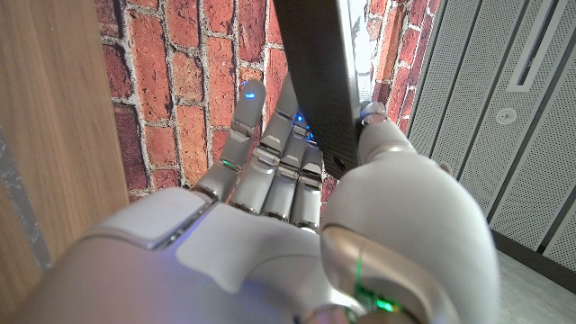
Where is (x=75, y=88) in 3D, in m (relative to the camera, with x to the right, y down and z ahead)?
(-0.321, -0.110, 0.296)

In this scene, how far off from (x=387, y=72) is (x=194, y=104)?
0.560 metres

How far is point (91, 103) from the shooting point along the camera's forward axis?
1.100 feet

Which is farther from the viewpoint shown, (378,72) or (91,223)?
(378,72)

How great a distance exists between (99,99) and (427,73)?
156.6 centimetres

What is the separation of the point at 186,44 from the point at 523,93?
1.381 meters

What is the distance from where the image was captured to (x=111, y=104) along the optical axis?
0.401 meters

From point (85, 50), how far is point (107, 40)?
7.4 cm

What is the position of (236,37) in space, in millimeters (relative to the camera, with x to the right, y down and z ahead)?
(-124, -272, 447)

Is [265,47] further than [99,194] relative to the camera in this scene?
Yes

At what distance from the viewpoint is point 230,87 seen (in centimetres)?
47.8

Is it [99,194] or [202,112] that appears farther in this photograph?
[202,112]

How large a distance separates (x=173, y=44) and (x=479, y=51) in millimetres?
1414

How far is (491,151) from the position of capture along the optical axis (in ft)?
3.373

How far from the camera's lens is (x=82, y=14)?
32.0cm

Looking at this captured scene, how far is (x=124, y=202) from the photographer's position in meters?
0.448

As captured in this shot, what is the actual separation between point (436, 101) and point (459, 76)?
15.0 cm

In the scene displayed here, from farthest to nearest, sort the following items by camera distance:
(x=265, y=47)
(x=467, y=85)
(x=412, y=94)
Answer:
1. (x=467, y=85)
2. (x=412, y=94)
3. (x=265, y=47)

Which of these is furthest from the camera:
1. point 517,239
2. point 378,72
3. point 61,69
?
point 517,239

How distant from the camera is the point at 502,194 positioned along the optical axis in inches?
39.58

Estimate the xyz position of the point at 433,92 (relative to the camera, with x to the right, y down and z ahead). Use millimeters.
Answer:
(880, -440, 1242)

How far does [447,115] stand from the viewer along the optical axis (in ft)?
3.892

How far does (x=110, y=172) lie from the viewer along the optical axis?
389 millimetres
